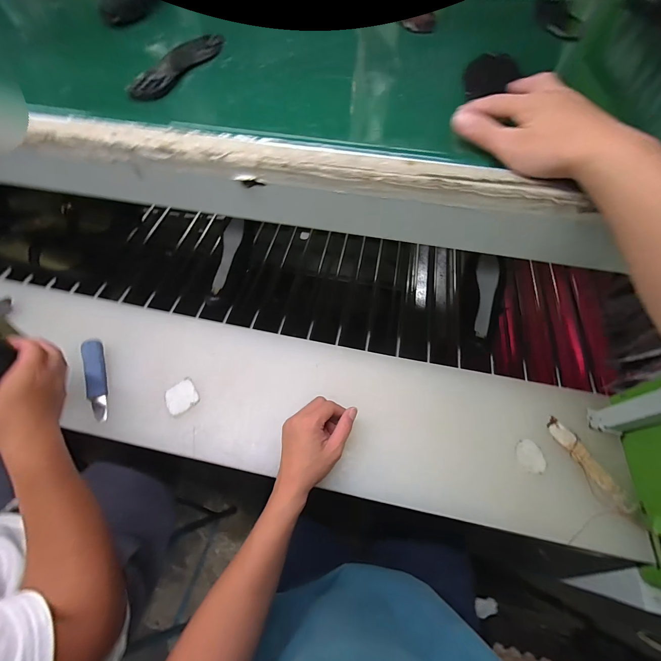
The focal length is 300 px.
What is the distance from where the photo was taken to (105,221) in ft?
2.337

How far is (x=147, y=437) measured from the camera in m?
0.473

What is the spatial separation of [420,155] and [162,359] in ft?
1.673

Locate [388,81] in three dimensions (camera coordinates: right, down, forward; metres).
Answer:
(0.085, -0.364, 0.433)

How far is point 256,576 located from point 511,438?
1.369 ft

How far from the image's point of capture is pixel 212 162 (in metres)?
0.326

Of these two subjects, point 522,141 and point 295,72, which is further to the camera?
point 295,72

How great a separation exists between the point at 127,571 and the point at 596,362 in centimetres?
92.2

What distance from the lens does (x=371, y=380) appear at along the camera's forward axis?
54.3 cm

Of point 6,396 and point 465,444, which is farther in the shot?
point 465,444

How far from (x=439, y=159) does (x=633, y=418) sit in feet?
1.588

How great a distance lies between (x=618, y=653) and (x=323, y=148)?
99.9cm

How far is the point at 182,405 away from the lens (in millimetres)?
500

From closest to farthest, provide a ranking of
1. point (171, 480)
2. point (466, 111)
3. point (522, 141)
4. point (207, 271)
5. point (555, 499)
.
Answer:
1. point (522, 141)
2. point (466, 111)
3. point (555, 499)
4. point (207, 271)
5. point (171, 480)

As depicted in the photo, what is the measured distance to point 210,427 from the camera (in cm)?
49.1

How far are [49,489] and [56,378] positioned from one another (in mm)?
144

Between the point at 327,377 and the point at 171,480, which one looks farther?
the point at 171,480

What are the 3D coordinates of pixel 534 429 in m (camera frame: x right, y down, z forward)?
(0.331, 0.161, 0.482)

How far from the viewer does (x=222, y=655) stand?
324 millimetres

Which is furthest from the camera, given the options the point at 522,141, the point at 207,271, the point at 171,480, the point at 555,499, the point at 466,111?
the point at 171,480

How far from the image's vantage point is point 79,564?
0.323m

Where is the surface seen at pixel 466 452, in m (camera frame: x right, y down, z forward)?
(0.226, 0.202, 0.492)

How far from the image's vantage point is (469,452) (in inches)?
19.33
